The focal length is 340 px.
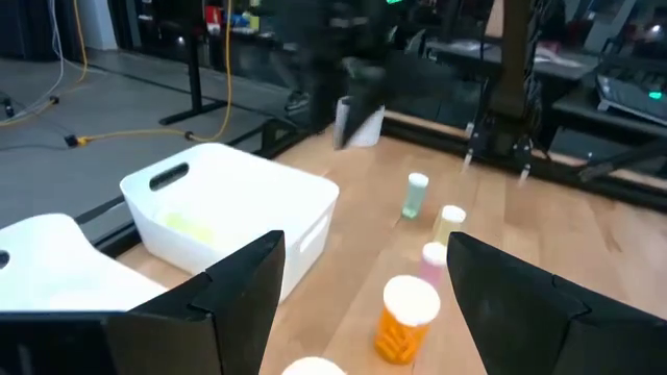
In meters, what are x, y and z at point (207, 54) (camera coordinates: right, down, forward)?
(-1.371, -1.458, 3.575)

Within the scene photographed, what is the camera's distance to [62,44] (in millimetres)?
3539

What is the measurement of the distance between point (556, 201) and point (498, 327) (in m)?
0.598

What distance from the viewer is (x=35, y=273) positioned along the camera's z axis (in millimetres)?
279

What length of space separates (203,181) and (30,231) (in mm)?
187

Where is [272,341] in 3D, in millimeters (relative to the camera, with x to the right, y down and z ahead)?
(-55, 129, 290)

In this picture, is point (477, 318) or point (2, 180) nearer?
point (477, 318)

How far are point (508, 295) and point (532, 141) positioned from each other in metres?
0.691

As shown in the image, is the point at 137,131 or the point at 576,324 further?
the point at 137,131

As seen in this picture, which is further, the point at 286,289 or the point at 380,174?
the point at 380,174

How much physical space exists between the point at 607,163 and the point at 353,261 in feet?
1.708

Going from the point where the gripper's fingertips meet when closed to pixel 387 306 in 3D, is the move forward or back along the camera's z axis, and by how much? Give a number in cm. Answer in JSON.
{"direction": "forward", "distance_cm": 15.2}

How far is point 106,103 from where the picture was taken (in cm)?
295.4

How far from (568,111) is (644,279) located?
630 mm

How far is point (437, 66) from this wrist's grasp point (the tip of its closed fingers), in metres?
0.191

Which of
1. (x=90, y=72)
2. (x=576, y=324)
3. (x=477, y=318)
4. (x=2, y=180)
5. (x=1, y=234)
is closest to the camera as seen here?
(x=576, y=324)

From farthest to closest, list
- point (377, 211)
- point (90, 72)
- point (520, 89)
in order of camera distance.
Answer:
point (90, 72) > point (520, 89) > point (377, 211)

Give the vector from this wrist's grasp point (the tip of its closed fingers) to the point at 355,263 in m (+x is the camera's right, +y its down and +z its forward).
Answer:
(0.012, 0.062, 0.275)

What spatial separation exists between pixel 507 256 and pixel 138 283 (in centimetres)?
27.3

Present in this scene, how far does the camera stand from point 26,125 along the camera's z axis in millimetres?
2439

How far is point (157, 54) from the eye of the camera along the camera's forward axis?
3.850 meters

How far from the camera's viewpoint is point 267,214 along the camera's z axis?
1.421 feet

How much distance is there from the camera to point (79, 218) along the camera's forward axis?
1.662 meters

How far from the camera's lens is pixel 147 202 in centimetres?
36.5

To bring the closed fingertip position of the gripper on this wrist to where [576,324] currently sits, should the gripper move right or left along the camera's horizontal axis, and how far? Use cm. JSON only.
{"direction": "right", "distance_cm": 3.0}

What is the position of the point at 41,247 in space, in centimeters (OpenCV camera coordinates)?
(-24.5, 4.6, 27.7)

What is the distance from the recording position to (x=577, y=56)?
3.800 feet
